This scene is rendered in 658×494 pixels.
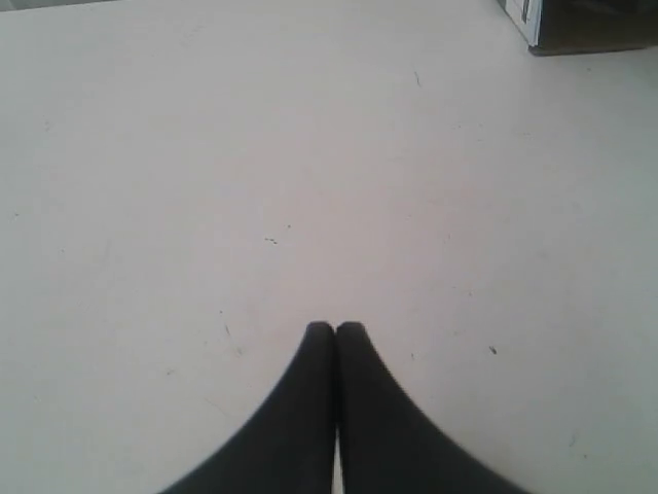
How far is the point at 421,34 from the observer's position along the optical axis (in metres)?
0.517

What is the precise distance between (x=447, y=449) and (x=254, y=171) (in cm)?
32.1

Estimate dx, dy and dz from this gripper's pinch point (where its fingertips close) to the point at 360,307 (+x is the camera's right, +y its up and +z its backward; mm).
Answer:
(17, -14, -160)

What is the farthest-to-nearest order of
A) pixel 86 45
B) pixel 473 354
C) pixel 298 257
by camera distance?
pixel 86 45
pixel 298 257
pixel 473 354

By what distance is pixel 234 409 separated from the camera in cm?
24.5

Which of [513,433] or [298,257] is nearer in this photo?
[513,433]

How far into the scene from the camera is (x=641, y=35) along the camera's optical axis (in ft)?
1.521

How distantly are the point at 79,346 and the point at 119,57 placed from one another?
0.359 m

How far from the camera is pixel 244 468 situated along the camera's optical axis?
0.211 ft

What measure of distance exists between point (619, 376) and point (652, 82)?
27.9 centimetres

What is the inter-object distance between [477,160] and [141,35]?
1.343 ft

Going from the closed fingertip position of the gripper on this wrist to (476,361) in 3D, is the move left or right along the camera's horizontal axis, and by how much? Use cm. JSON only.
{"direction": "right", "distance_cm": 7.2}

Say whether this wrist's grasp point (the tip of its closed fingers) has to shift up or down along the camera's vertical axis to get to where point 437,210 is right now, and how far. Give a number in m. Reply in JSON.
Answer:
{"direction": "up", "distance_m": 0.041}

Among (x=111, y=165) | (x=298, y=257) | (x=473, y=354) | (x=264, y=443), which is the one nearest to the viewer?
(x=264, y=443)

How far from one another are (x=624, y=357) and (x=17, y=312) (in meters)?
0.327

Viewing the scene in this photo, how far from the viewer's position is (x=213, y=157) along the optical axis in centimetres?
38.9

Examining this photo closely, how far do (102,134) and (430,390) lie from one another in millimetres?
335

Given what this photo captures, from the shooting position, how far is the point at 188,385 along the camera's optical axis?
0.255 metres

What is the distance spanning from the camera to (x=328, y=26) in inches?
21.58

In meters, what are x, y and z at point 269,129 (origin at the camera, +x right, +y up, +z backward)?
(-0.047, 0.077, -0.413)

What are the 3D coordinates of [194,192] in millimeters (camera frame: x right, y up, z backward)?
(-94, 22, -360)

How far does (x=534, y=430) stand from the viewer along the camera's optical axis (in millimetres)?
229

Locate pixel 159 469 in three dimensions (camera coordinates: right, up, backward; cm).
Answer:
(-7.4, -10.9, -22.7)

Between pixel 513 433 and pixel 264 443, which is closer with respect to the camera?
pixel 264 443

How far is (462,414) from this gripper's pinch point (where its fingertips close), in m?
0.142

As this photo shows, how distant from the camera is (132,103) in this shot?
459 millimetres

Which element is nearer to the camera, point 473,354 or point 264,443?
point 264,443
